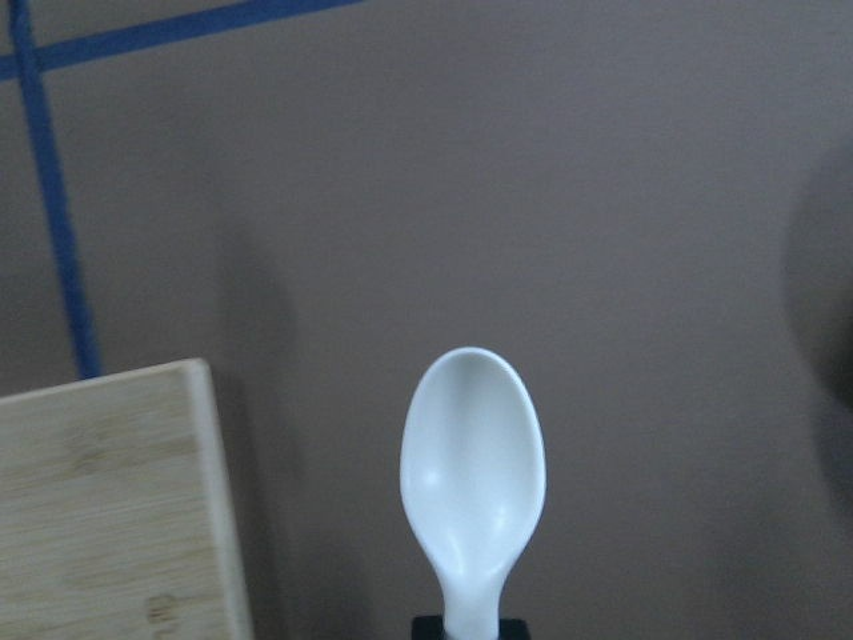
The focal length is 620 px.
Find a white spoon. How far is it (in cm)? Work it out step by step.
Pixel: (472, 456)
Edges: (401, 493), (544, 493)
Apparent size = 544 - 401 = 143 px
True size: about 3.6 cm
Depth = focal length * true size / apparent size = 620 * 3.6 / 143 = 15.6 cm
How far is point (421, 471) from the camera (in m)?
0.156
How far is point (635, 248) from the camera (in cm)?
26.3
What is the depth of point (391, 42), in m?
0.258
